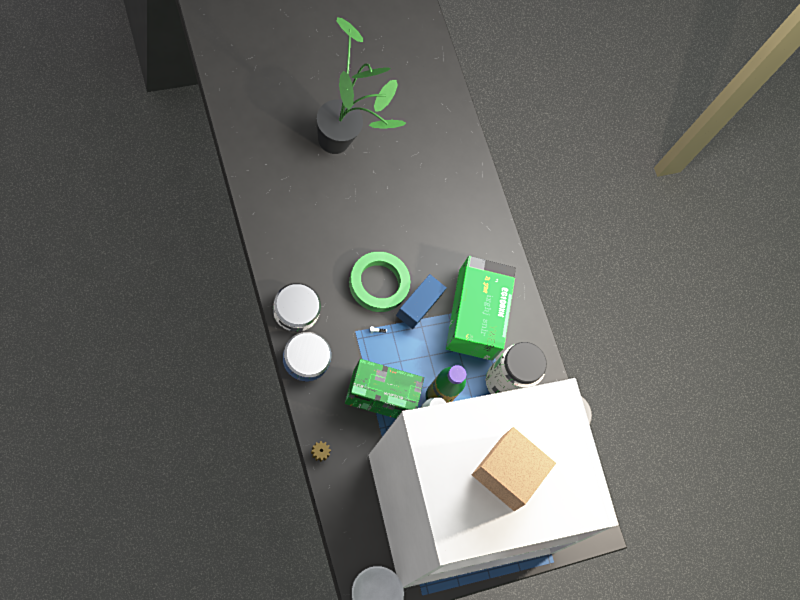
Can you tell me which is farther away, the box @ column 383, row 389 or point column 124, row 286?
Point column 124, row 286.

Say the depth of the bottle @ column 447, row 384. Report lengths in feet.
6.7 ft.

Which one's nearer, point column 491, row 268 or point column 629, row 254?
Point column 491, row 268.

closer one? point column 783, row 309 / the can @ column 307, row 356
The can @ column 307, row 356.

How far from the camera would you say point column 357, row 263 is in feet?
7.2 ft.

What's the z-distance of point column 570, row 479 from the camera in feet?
6.0 ft.

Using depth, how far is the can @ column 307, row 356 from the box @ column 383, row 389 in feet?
0.5 ft.

